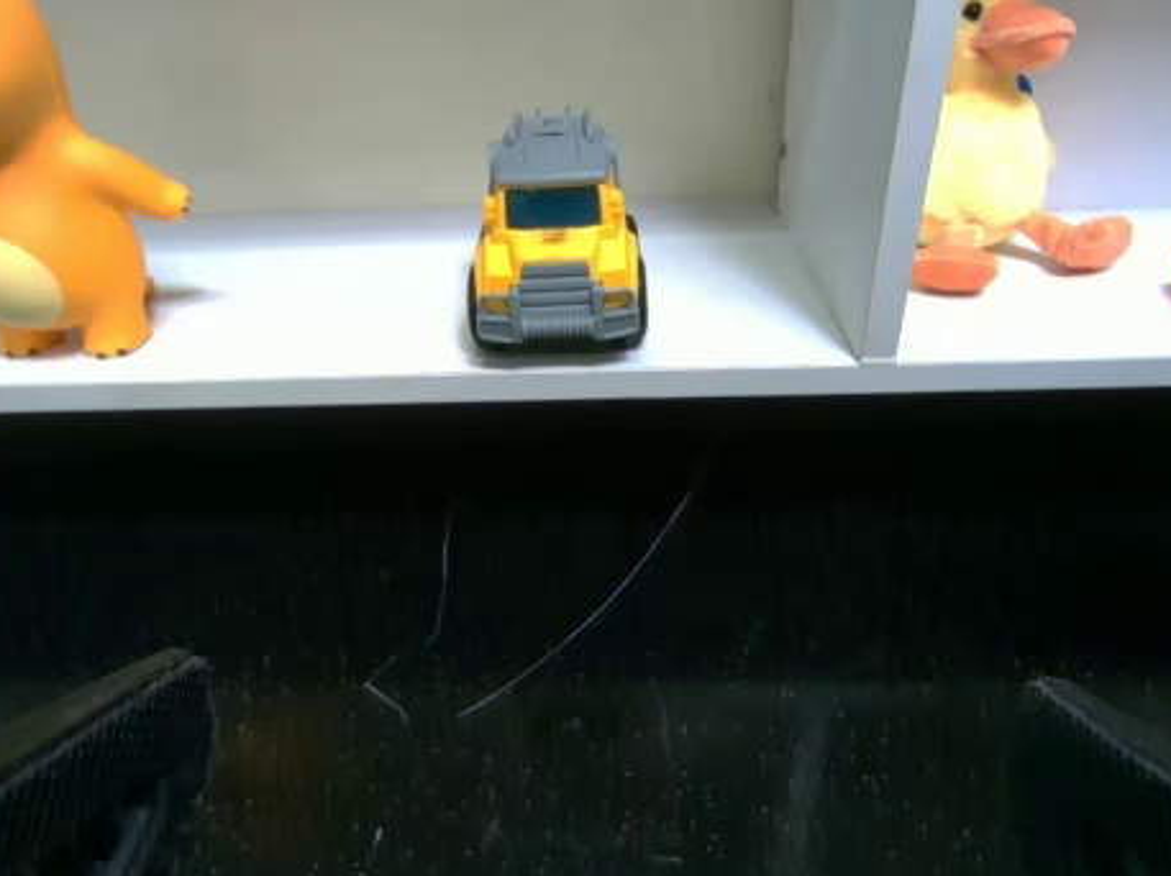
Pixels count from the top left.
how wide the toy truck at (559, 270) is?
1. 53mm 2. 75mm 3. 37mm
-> 1.
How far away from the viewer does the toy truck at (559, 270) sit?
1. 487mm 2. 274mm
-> 2.
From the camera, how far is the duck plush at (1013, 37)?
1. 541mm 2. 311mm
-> 2.
